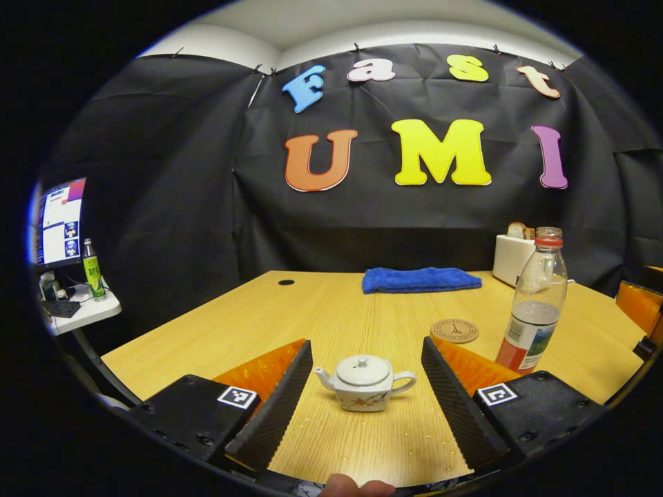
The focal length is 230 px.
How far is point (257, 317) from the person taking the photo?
1.503ft

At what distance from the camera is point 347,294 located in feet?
1.943

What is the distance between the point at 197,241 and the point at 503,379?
1013mm

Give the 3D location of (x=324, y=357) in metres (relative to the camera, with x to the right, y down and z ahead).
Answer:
(-0.018, 0.190, 0.305)

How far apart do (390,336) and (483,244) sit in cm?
54.3

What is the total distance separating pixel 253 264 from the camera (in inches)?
38.60

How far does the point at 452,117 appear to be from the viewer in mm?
617

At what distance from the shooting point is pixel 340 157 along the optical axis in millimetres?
807

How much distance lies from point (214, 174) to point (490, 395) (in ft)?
3.673

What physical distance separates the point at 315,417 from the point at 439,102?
1.093 meters

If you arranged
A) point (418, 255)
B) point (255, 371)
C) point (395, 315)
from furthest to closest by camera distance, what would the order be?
point (418, 255), point (395, 315), point (255, 371)

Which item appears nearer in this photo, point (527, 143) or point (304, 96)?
point (527, 143)

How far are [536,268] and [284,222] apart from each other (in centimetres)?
85.0

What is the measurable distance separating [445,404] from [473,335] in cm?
29.9

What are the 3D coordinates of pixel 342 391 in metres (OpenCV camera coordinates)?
(0.004, 0.147, 0.161)

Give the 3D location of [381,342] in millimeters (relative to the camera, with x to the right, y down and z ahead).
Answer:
(79, 180, 335)

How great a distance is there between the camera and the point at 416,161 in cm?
69.6

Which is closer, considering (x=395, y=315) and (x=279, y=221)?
(x=395, y=315)

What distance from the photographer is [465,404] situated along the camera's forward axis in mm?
53

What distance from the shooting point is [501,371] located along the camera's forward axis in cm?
7.0

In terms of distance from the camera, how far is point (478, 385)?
6.5 centimetres

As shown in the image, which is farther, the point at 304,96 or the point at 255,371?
the point at 304,96

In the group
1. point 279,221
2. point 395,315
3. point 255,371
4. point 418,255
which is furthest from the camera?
point 279,221
